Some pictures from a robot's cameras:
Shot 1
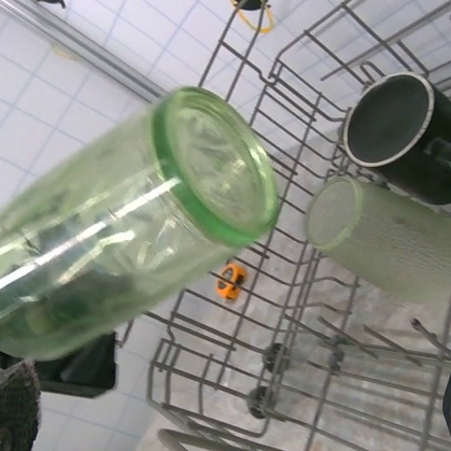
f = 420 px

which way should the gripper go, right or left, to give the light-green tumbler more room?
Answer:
Right.
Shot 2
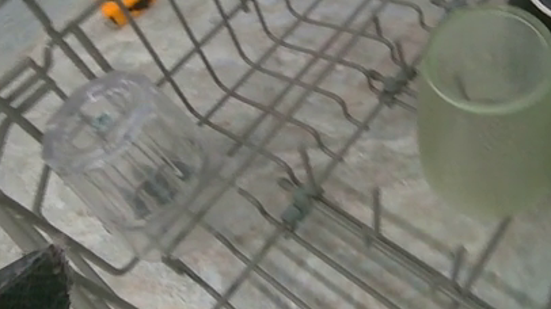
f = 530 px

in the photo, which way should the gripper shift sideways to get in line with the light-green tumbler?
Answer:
Right.
